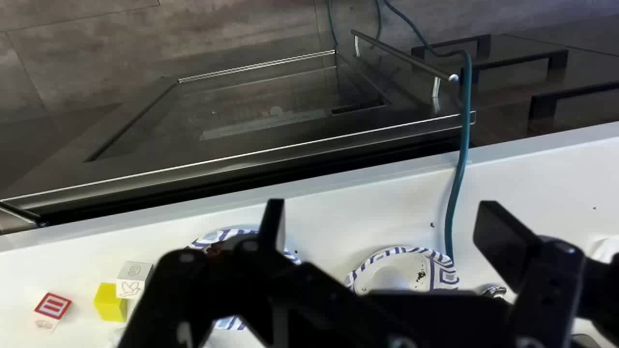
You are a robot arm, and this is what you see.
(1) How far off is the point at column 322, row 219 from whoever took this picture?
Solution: Estimated at 423 mm.
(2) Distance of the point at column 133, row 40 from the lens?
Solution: About 1325 mm.
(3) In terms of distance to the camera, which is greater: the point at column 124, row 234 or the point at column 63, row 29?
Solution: It's the point at column 63, row 29.
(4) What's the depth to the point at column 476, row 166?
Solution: I'd say 409 mm.
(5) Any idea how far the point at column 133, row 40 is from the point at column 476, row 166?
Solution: Roughly 1346 mm.
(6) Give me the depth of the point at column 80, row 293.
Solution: I'd estimate 440 mm.
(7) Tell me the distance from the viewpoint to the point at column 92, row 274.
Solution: It's roughly 429 mm from the lens.
